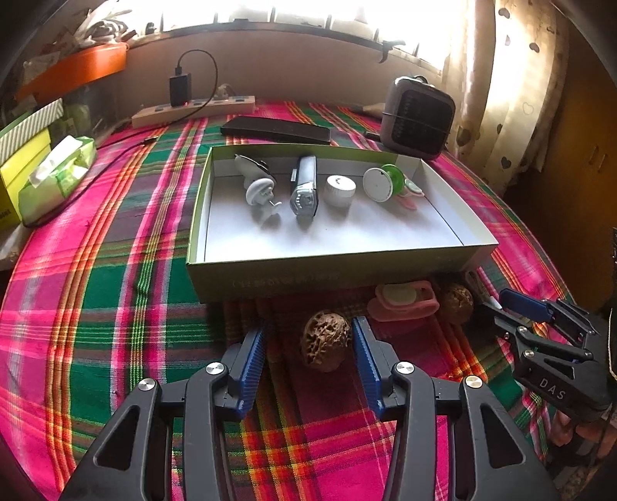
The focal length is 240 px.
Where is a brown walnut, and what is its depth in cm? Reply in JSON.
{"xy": [326, 341], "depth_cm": 10.3}
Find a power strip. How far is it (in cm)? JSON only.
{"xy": [191, 107], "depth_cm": 33.3}
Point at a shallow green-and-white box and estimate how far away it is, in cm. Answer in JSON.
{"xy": [332, 276], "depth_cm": 13.2}
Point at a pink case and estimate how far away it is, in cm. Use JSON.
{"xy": [403, 303], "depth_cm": 12.7}
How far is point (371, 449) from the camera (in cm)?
9.0
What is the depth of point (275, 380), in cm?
11.0
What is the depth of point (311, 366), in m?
0.106
